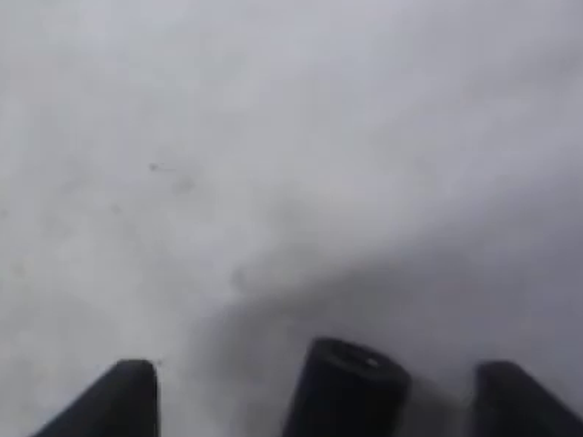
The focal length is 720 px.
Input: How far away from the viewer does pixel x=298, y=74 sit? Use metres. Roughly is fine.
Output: 0.14 metres.
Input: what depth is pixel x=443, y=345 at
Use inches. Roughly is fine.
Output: 5 inches.
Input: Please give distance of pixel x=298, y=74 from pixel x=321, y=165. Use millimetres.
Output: 18 millimetres.
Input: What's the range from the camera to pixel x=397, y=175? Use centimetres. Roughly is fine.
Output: 13 centimetres.
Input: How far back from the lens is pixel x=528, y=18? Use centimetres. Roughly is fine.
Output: 13 centimetres.
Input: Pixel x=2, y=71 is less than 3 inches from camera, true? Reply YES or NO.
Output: NO.
